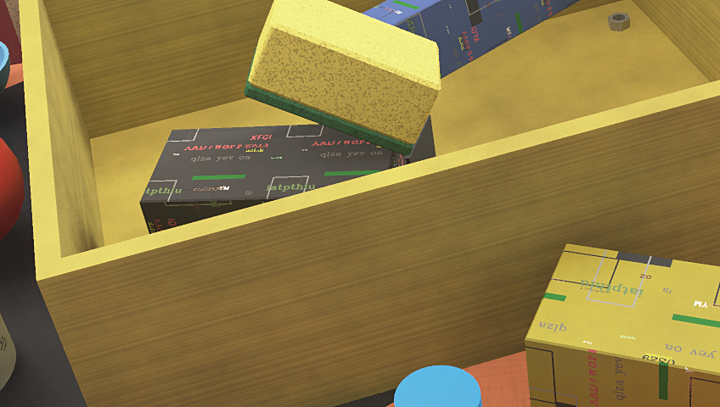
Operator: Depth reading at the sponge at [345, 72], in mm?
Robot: 589
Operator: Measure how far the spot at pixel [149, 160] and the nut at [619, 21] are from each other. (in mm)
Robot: 320
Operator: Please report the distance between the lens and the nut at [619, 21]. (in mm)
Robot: 820
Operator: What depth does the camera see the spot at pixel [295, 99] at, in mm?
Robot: 597
